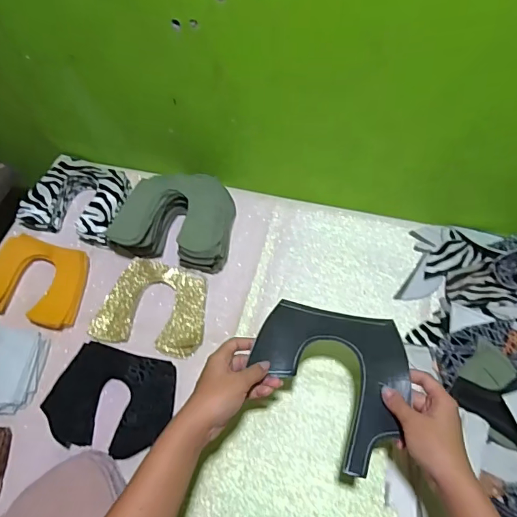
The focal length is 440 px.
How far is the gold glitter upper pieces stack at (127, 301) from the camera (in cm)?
65.3
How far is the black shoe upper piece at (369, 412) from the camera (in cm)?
49.1
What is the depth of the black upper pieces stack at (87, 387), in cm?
58.0
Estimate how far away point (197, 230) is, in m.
0.66
